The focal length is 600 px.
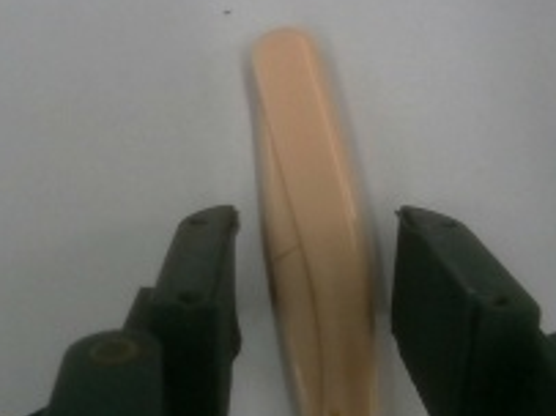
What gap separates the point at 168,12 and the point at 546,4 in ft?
0.24

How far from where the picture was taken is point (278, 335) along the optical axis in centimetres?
11.3

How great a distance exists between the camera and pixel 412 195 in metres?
0.12

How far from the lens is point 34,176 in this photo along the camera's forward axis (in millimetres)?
113

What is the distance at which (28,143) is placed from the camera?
0.370 ft

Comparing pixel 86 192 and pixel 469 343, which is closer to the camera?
pixel 469 343

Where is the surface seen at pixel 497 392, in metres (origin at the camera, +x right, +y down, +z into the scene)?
(0.026, 0.022, 0.070)

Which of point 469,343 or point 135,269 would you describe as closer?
point 469,343

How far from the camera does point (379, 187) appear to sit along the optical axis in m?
0.11

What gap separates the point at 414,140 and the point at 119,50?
0.194 ft

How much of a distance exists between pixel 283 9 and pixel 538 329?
0.07 metres

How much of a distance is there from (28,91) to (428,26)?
0.08 meters

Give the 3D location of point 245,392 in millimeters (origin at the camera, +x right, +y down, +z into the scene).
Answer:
(-6, 35, 113)

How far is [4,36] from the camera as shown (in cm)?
11.3

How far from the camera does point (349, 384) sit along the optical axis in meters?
0.11

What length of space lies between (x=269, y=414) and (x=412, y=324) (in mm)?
41

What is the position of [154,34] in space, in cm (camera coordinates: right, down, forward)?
(-2.4, -3.3, 11.4)

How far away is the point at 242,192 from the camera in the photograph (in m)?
0.11

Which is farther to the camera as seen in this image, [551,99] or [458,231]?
[551,99]

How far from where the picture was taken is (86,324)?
113 mm
